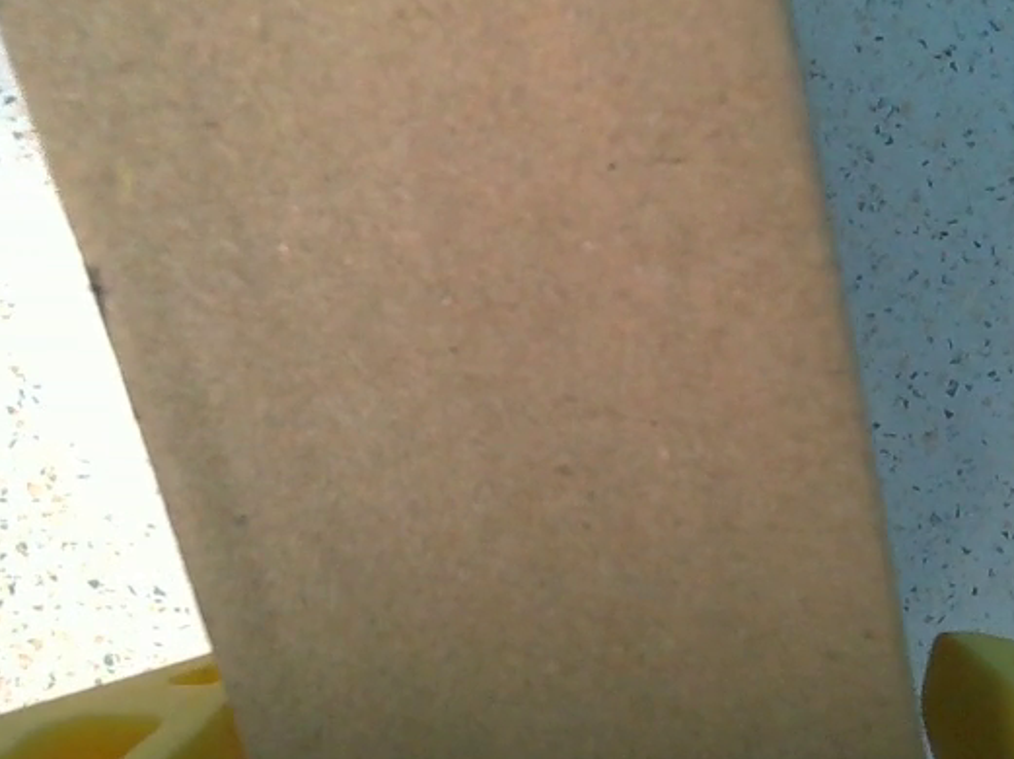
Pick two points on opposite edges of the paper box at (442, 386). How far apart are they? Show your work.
Actual size: about 4.9 cm
Edge pixels: (148, 443), (842, 309)
Size in the image = sqrt((842 - 148)^2 + (443 - 309)^2) = 707 px
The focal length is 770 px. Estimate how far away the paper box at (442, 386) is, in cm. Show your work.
Distance = focal length * actual size / size in the image = 770 * 4.9 / 707 = 5.3 cm
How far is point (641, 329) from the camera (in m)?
0.053
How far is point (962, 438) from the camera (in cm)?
22.6
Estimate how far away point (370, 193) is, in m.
0.051
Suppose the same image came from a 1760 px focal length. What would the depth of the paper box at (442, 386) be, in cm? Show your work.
Distance = focal length * actual size / size in the image = 1760 * 4.9 / 707 = 12.2 cm
